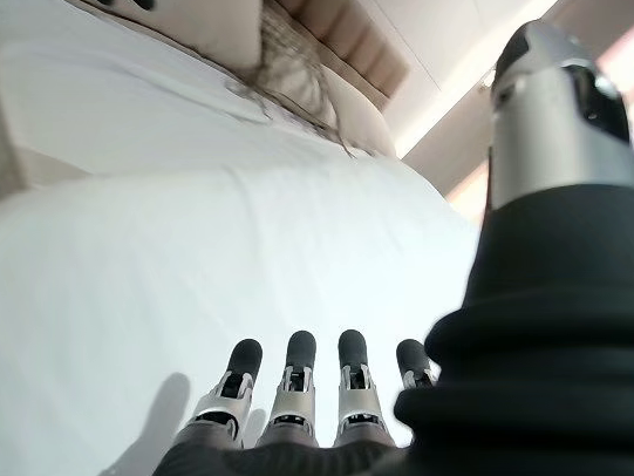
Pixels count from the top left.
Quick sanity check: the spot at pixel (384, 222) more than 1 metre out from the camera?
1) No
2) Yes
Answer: 1
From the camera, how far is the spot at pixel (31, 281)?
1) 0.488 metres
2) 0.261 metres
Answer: 2
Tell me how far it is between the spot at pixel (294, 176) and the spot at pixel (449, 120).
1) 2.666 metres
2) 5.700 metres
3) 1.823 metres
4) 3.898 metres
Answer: 1
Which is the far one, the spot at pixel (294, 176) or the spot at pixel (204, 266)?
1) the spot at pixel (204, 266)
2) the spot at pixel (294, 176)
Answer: 2
